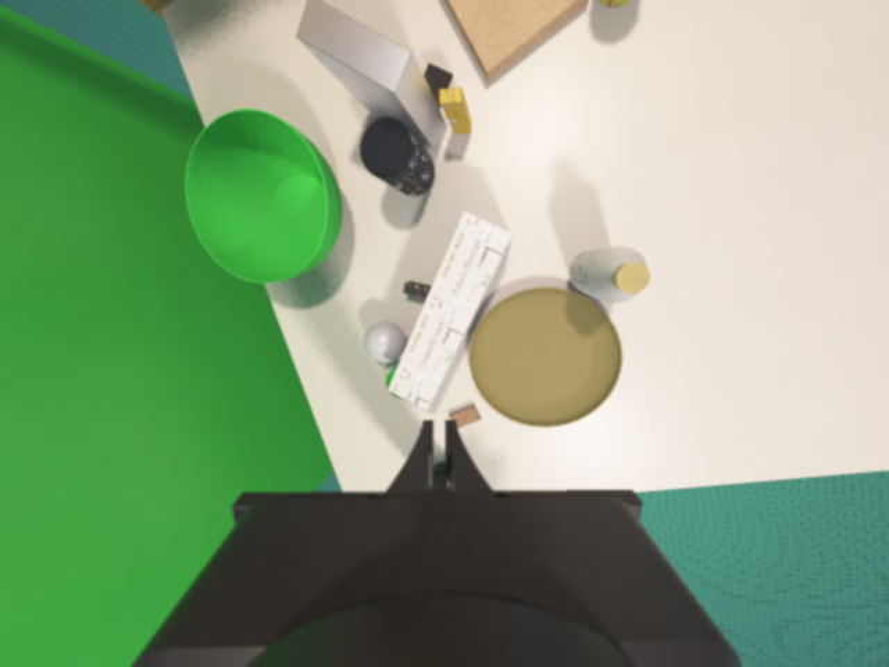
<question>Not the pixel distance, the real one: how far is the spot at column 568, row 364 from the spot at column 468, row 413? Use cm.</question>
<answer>18.3</answer>
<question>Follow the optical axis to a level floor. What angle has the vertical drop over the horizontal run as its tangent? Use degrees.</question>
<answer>72</answer>
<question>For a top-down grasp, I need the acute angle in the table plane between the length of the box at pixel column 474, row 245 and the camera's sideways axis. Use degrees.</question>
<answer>66</answer>
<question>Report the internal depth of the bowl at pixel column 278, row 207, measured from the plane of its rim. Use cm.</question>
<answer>10.6</answer>
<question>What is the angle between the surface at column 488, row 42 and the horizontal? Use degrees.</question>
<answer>0</answer>
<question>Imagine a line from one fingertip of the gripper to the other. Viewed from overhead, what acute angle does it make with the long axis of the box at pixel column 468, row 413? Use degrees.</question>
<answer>28</answer>
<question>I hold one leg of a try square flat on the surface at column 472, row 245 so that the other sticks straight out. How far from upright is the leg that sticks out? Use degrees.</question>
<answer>0</answer>
